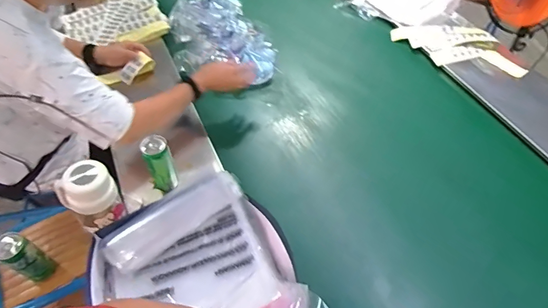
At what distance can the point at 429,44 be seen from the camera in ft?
3.999

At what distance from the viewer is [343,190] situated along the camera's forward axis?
36.11 inches

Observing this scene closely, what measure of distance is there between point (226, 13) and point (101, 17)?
402 mm

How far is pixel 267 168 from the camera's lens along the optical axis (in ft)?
3.246

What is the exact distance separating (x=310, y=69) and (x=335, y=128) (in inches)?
8.91

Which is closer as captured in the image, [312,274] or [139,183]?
[312,274]

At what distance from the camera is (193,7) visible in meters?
1.257

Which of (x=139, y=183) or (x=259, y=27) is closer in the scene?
(x=139, y=183)

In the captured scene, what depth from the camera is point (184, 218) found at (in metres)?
0.734

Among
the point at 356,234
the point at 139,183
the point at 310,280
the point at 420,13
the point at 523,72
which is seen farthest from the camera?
the point at 420,13

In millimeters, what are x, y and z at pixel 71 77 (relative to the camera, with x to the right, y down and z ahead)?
(-414, -156, 797)

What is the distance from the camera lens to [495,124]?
3.514 feet

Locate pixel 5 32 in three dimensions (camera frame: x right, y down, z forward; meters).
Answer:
(-0.515, -0.234, 0.750)

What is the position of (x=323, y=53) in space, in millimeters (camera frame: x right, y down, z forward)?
(158, -317, 1224)

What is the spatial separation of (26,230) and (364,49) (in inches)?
41.29

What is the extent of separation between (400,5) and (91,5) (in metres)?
1.043

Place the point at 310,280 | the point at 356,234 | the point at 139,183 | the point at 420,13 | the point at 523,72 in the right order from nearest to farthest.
the point at 310,280 → the point at 356,234 → the point at 139,183 → the point at 523,72 → the point at 420,13

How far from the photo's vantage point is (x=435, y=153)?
3.469 feet

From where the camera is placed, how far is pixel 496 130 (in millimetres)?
1060

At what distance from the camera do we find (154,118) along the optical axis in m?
0.945

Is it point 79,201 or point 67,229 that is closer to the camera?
point 79,201

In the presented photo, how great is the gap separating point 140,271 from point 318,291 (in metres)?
0.340

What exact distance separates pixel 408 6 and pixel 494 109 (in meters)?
0.473
